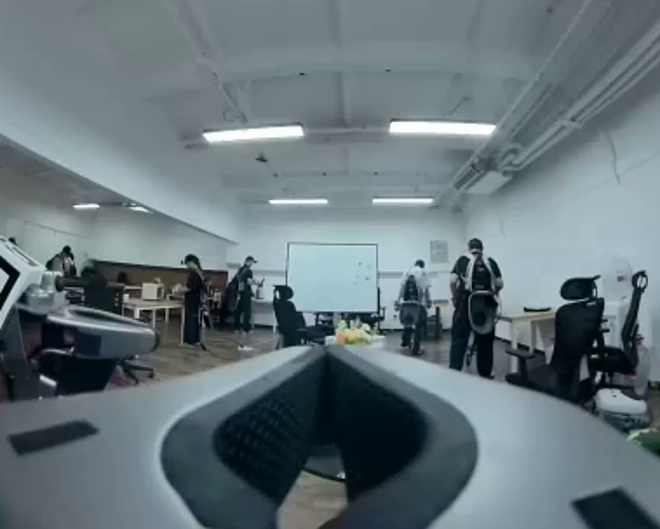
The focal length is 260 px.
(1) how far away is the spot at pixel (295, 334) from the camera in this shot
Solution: Approx. 268.6 cm.
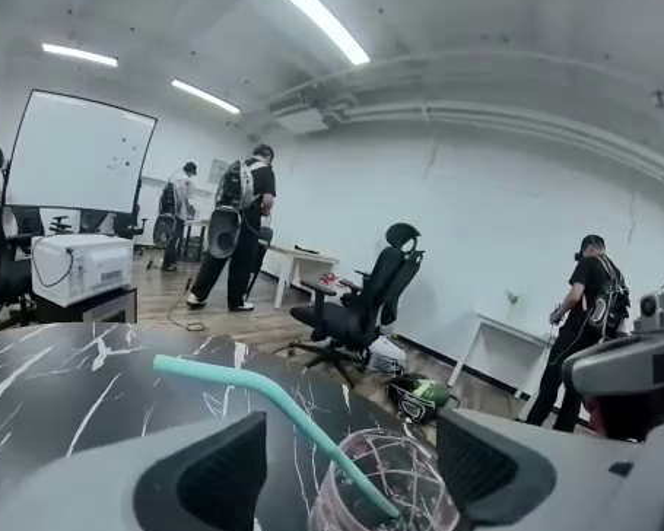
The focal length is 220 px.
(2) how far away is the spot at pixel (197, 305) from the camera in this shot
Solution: Approx. 220.3 cm.
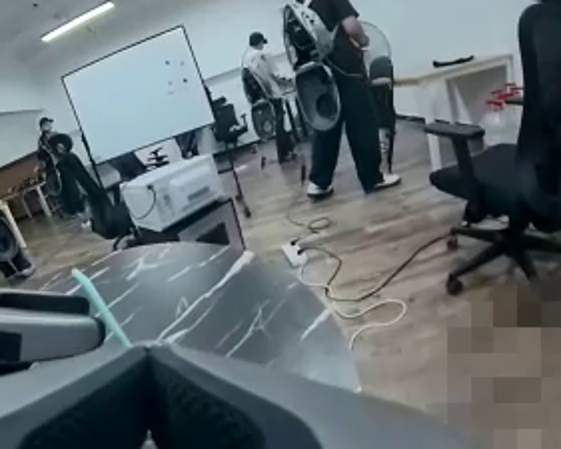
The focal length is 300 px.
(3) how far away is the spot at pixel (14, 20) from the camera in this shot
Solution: Approx. 273.3 cm.
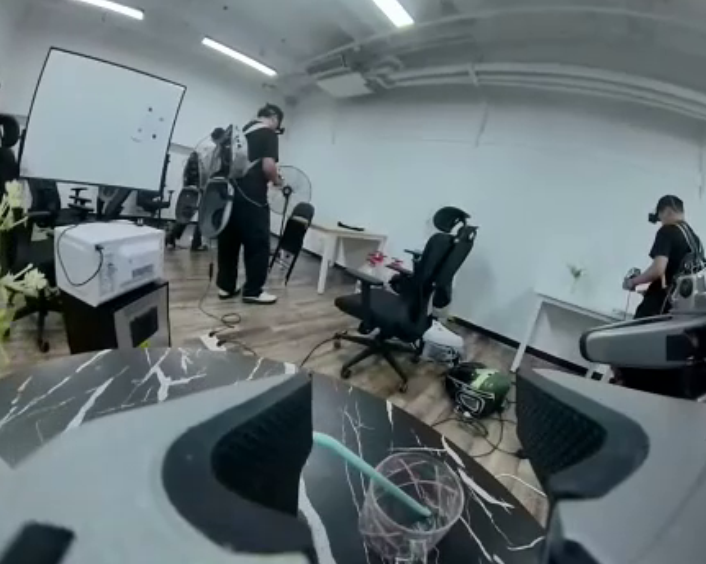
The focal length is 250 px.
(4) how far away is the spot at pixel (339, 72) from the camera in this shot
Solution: Approx. 300.6 cm.
